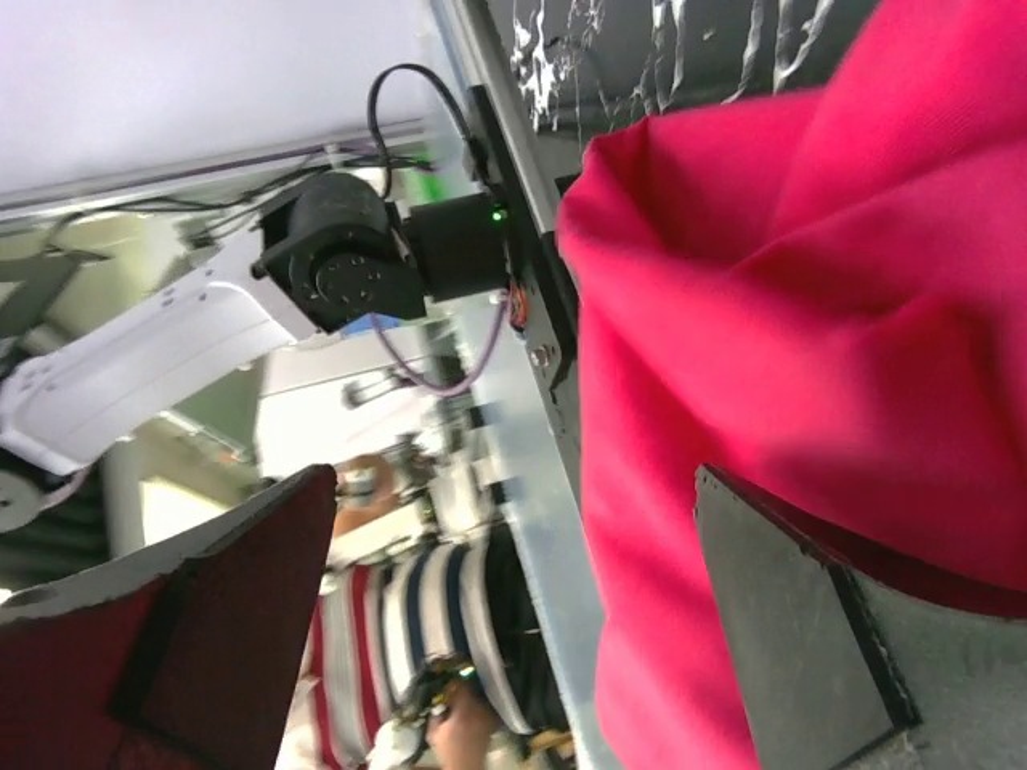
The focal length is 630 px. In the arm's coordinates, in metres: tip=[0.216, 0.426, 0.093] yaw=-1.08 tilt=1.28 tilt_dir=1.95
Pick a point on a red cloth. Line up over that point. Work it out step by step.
Red cloth: at (799, 263)
Going straight down, the gripper lands at: (696, 428)
Gap right in the picture: about 0.009 m
Gap up in the picture: about 0.052 m
Picture right, in the arm's axes = (cos(yaw), sin(yaw)) = (cos(-1.08), sin(-1.08)) = (0.471, -0.882)
Picture up, in the arm's axes = (-sin(yaw), cos(yaw)) = (0.882, 0.471)
Move = gap right * picture right + gap up * picture up = 0.009 * (0.471, -0.882) + 0.052 * (0.882, 0.471) = (0.050, 0.017) m
Goal = tip + move = (0.216, 0.426) + (0.050, 0.017) = (0.266, 0.443) m
Distance to move = sqrt(0.050^2 + 0.017^2) = 0.053 m
Lined up to begin with (within 0.02 m)? 0.053 >= 0.02, so no
